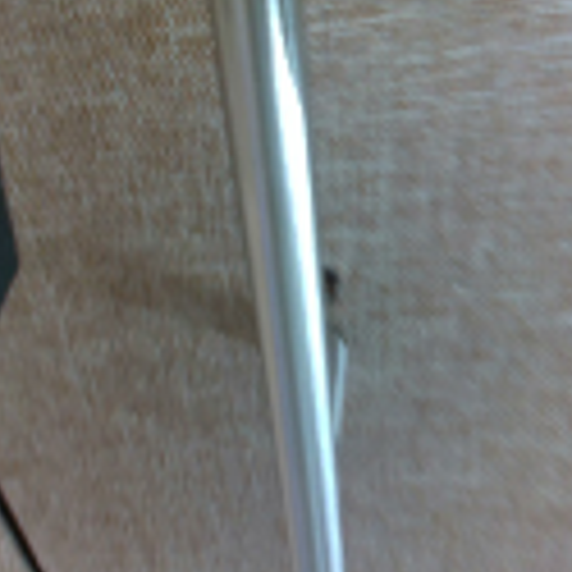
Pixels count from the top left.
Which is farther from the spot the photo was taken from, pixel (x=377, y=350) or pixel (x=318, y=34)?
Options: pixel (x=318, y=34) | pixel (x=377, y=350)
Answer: pixel (x=377, y=350)
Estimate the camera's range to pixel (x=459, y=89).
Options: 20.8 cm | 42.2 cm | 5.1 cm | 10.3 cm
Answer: 10.3 cm
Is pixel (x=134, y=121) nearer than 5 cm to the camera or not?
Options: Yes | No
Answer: No
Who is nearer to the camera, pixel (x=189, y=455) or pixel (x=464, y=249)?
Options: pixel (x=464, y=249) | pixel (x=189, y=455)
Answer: pixel (x=464, y=249)
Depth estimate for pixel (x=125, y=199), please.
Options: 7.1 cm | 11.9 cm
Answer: 11.9 cm
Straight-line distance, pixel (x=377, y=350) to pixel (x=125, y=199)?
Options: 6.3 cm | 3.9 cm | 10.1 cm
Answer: 6.3 cm
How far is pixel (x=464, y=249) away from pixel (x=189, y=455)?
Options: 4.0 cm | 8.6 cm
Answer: 8.6 cm
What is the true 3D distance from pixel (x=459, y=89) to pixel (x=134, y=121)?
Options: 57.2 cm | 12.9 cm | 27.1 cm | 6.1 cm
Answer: 6.1 cm
